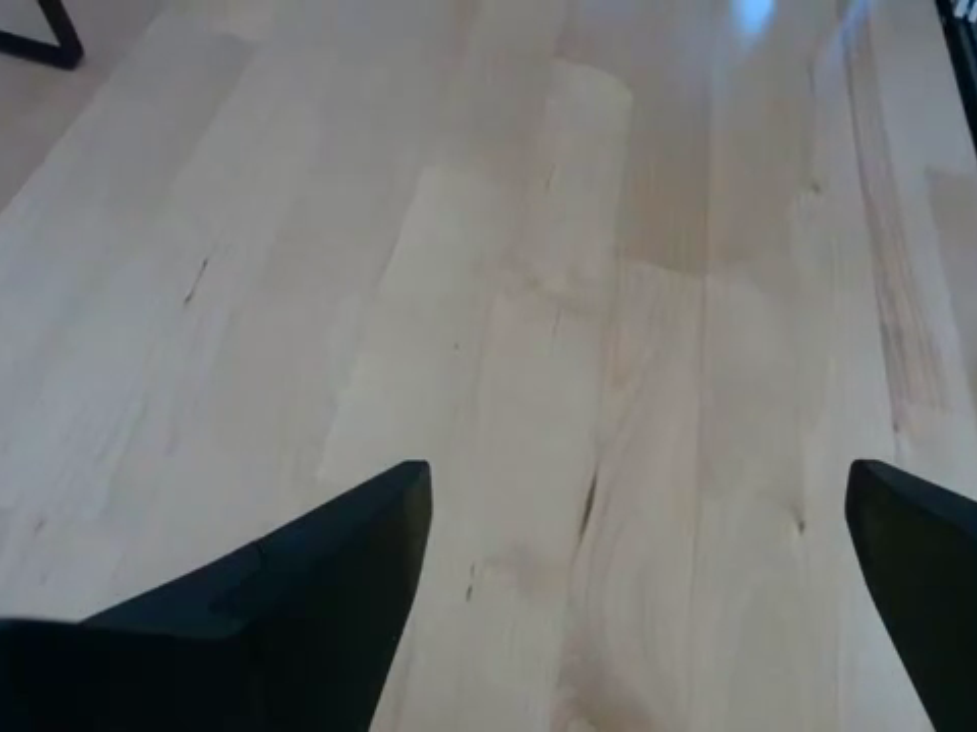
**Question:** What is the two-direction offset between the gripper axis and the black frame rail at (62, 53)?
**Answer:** left 23.3 centimeters and up 8.9 centimeters

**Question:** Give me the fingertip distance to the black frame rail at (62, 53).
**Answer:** 33.0 centimeters

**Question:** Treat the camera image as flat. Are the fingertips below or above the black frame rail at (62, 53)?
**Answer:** below

